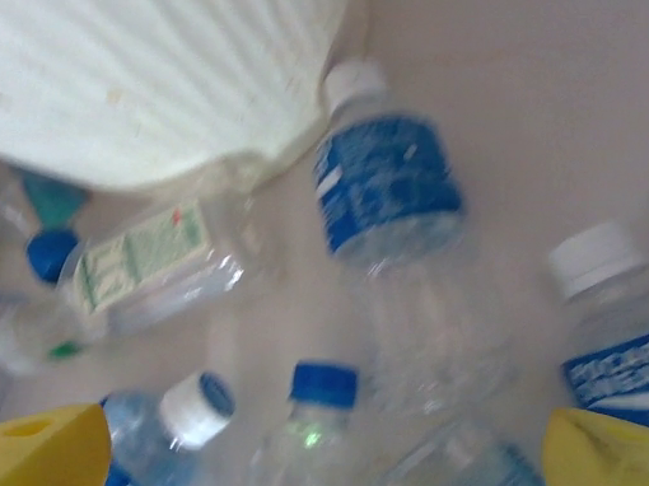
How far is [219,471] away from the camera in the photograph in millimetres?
261

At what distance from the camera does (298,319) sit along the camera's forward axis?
26.7cm

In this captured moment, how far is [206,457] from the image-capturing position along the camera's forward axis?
264 mm

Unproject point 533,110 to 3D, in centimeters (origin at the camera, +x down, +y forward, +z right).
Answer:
(-6.7, 25.2, 10.5)

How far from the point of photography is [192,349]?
0.28 meters

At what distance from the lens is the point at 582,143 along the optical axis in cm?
24.1

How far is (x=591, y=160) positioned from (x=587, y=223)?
1.21 inches

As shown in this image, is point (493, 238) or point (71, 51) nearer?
point (71, 51)

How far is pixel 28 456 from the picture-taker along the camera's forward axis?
0.228ft

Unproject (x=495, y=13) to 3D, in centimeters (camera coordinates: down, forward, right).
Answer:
(-12.3, 26.9, 9.2)

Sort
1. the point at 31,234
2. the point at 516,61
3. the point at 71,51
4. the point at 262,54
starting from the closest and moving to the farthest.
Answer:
the point at 71,51 < the point at 262,54 < the point at 516,61 < the point at 31,234

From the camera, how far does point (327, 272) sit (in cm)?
26.7

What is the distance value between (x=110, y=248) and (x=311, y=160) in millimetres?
117

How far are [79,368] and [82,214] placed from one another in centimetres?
10.0

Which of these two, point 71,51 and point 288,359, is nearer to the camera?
point 71,51

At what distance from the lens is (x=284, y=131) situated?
25.3 cm

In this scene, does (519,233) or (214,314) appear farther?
(214,314)

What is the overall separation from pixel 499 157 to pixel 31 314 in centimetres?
26.5

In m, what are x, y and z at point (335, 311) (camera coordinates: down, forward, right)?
(0.036, 0.261, 0.006)

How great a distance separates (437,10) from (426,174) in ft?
0.42

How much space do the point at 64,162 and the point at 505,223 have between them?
20.4 cm

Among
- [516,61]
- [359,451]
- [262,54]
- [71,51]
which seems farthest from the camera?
[516,61]

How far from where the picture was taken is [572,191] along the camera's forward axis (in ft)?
0.78
